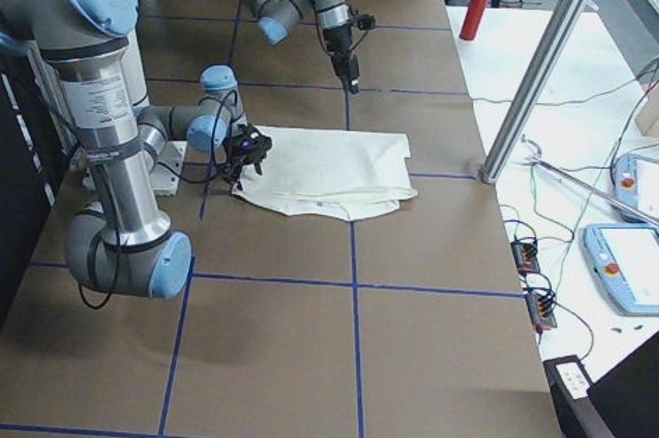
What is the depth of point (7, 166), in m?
1.202
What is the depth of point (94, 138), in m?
0.721
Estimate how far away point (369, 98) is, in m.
1.655
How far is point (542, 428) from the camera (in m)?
1.031
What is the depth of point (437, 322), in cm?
117.6
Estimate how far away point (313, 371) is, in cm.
110.1
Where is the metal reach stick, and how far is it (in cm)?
(606, 194), 153.2 cm
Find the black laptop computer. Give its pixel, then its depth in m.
(652, 403), 0.878 m
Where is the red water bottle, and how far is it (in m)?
(478, 4), 1.962 m
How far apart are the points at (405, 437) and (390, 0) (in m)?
1.784
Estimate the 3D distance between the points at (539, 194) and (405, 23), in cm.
86.6
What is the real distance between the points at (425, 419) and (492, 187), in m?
0.731
